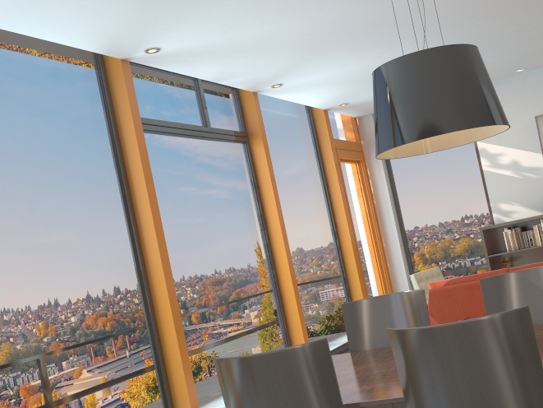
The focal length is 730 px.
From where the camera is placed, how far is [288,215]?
28.3 ft

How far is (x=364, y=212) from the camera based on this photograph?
418 inches

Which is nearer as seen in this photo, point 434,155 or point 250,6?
point 250,6

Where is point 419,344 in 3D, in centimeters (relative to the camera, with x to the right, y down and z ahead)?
(46, 44, 224)

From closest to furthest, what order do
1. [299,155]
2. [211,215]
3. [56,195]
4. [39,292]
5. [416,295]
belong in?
[416,295] < [39,292] < [56,195] < [211,215] < [299,155]

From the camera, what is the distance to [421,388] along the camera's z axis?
2280mm

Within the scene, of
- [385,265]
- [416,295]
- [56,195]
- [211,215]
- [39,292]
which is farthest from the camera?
[385,265]

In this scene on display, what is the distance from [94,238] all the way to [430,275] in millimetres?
4085

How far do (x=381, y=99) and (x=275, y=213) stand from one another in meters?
5.08

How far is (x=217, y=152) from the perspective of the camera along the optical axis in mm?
7497

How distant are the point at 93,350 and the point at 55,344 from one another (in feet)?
1.17

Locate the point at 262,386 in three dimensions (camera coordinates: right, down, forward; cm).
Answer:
(-3, 62, 249)

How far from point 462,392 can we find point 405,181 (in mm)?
8818

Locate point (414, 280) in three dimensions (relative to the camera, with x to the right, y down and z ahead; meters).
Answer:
(1.57, 0.85, 7.92)

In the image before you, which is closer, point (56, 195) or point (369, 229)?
point (56, 195)

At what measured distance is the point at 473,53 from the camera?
2.86 meters

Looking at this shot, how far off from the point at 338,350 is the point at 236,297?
229cm

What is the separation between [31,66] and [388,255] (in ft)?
21.6

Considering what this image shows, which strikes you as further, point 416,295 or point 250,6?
point 250,6

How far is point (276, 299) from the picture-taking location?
311 inches

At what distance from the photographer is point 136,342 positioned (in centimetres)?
577

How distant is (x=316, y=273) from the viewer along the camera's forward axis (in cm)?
894

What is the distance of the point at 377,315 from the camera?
3.92 metres
